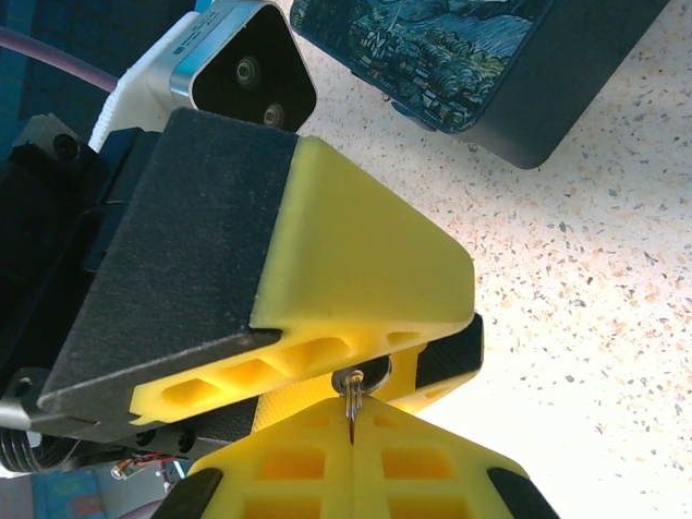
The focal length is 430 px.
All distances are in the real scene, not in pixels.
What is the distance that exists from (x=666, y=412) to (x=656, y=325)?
0.036 m

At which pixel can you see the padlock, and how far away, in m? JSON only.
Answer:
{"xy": [364, 382], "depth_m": 0.096}

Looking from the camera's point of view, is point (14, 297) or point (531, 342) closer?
point (14, 297)

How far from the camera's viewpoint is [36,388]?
7.2 cm

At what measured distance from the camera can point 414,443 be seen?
0.232 feet

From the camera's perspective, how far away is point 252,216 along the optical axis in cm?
6.6

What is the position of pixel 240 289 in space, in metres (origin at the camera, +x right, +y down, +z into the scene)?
(-0.015, 0.004, 0.060)

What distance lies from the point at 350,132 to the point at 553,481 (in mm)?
262

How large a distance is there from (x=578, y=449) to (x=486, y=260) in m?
0.104

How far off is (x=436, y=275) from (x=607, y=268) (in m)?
0.164

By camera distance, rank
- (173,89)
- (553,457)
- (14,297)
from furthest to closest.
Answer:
(553,457) > (173,89) > (14,297)

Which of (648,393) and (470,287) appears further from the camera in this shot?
(648,393)

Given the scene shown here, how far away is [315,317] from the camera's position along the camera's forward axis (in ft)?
0.190

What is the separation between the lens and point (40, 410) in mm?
69

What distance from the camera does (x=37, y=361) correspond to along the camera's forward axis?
0.081 m

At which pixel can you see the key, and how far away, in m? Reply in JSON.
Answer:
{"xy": [351, 414], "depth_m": 0.081}

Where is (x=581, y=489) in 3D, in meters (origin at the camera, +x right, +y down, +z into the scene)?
(0.110, 0.107, 0.195)

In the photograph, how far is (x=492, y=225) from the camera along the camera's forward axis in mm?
241

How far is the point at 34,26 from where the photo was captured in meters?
0.513
